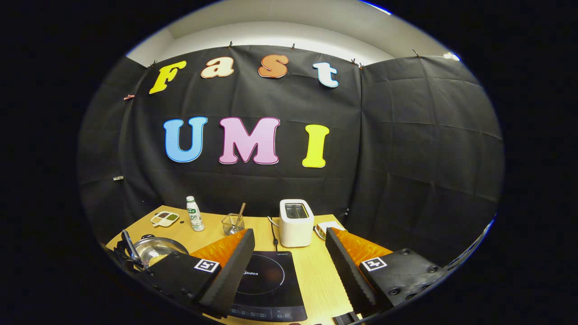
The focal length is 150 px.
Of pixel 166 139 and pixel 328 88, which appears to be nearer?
pixel 166 139

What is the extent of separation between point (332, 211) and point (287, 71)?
4.185ft

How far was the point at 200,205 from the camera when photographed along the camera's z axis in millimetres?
859

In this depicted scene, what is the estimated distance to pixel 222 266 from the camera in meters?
0.068

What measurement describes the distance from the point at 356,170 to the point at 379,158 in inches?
8.55

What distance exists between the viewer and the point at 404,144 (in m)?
0.747

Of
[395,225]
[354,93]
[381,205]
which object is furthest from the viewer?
[354,93]

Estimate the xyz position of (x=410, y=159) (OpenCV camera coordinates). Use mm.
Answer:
(796, -51, 702)

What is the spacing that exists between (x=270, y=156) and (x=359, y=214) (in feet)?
2.817

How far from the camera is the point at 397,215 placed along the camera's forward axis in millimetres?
724

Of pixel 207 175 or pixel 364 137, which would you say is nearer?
pixel 207 175

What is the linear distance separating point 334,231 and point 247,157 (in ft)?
2.757

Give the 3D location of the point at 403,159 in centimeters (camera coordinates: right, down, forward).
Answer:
(76.8, -4.9, 75.6)

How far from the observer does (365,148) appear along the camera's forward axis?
102.3 centimetres

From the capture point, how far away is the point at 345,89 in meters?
0.986

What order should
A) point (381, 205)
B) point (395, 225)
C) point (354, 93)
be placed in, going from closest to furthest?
point (395, 225), point (381, 205), point (354, 93)

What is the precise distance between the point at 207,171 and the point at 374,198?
3.940 ft

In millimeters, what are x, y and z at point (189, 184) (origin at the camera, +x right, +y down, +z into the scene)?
(-693, 145, 830)

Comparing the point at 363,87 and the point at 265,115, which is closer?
the point at 265,115

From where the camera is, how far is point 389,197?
0.819 metres

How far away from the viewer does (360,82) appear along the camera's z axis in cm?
100.6

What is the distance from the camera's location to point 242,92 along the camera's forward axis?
0.845 m

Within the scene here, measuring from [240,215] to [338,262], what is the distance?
64.1cm
